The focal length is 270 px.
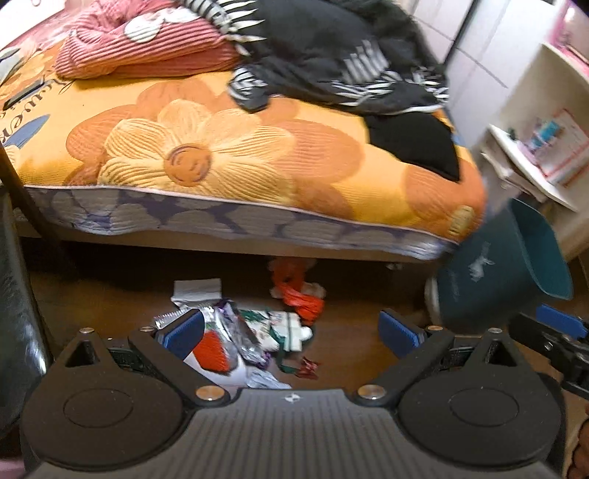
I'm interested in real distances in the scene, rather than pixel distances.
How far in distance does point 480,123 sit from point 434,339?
3.625 ft

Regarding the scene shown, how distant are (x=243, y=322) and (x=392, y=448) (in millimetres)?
611

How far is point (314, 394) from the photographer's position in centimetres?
5.9

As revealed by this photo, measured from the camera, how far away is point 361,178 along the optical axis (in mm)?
454

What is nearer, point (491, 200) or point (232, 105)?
point (232, 105)

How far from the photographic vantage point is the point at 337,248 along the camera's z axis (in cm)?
54.2

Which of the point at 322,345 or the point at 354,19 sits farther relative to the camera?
the point at 322,345

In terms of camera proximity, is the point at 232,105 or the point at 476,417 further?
the point at 232,105

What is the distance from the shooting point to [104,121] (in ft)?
1.272

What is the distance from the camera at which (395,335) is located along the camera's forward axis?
11.2cm

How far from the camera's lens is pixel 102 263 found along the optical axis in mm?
673

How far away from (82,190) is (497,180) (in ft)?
3.959

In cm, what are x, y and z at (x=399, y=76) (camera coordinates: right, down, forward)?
(26.0, -41.0, 54.3)

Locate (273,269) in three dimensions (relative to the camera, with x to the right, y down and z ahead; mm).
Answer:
(-51, 66, 712)

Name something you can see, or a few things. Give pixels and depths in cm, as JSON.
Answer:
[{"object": "white paper", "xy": [199, 289], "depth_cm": 69.3}, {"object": "orange plastic bag", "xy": [300, 295], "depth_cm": 67.3}, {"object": "teal bin", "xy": [490, 276], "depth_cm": 45.0}, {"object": "small red wrapper", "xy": [307, 369], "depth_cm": 64.7}]

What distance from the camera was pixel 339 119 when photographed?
0.524 metres

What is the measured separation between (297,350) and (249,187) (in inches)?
15.26

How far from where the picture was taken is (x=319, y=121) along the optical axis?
0.505 metres
